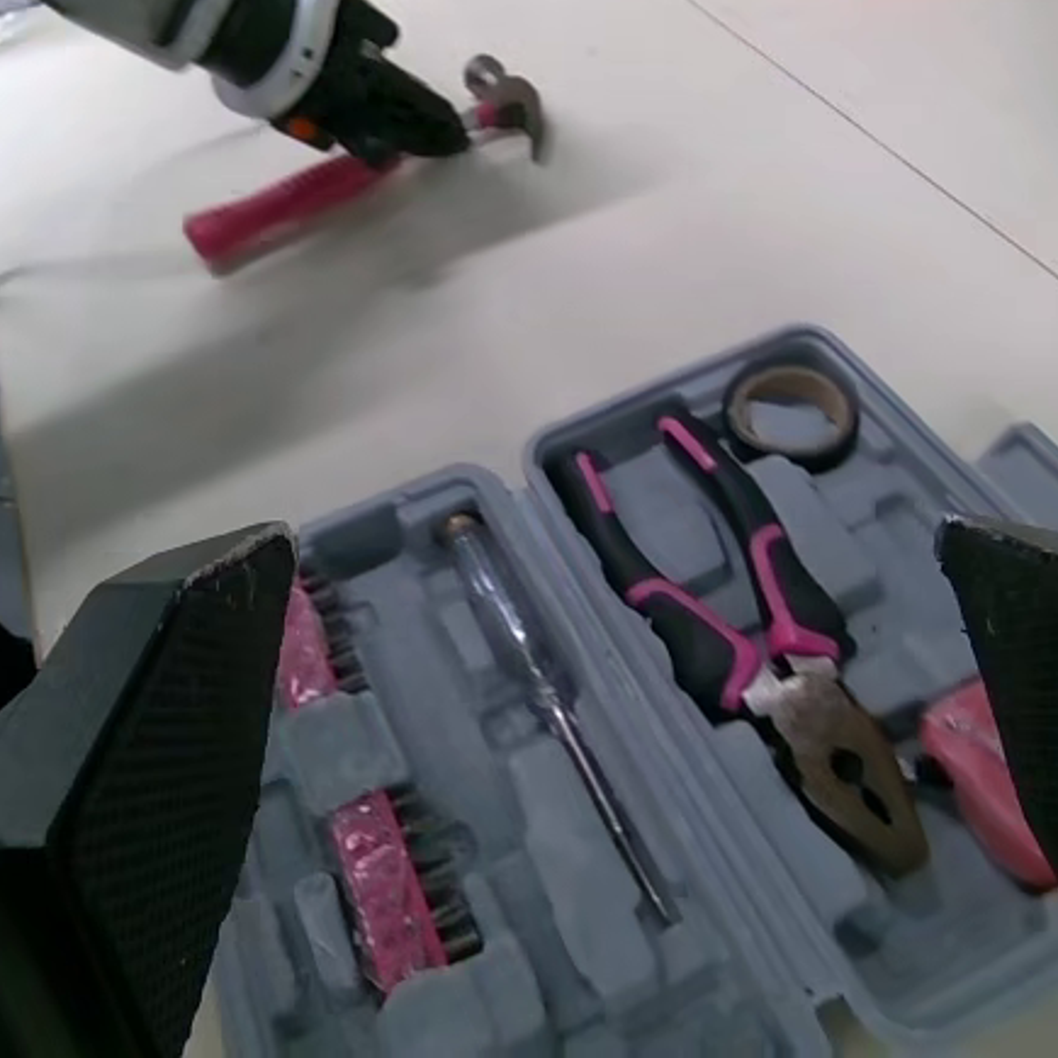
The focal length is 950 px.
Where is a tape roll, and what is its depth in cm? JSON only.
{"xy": [767, 383], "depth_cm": 32.5}
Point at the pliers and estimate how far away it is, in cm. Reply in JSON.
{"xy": [828, 740], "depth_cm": 24.2}
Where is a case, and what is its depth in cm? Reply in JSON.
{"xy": [935, 954], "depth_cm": 21.2}
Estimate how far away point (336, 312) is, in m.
0.386
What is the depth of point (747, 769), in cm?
24.2
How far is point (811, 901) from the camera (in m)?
0.221
